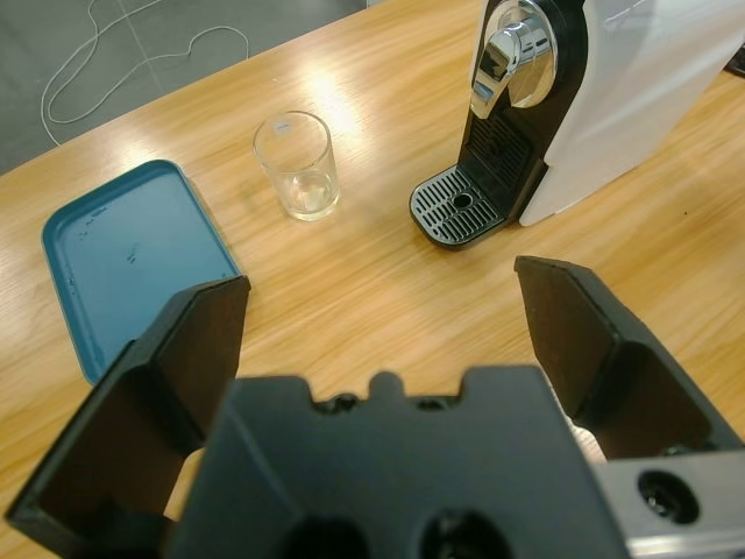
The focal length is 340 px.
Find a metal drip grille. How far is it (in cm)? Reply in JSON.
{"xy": [451, 209], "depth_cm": 35.4}
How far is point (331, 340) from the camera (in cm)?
33.7
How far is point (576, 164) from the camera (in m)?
0.290
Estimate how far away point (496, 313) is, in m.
0.339
